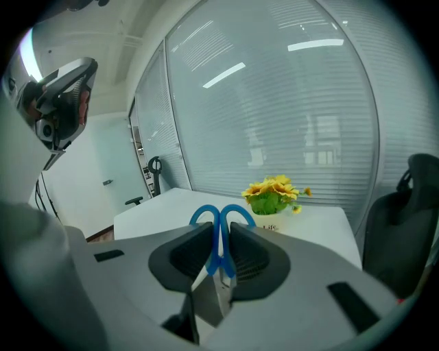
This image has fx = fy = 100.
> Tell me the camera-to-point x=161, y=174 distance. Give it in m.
Point x=161, y=174 sits about 1.118 meters away.
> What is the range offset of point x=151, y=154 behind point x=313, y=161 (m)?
0.836 meters farther.
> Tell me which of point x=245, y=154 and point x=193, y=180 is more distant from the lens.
That's point x=193, y=180.
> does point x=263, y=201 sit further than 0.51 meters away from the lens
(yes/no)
No
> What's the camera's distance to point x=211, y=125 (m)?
Roughly 0.530 meters.
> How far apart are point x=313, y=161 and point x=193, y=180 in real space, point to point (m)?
Straight line: 0.725 meters.
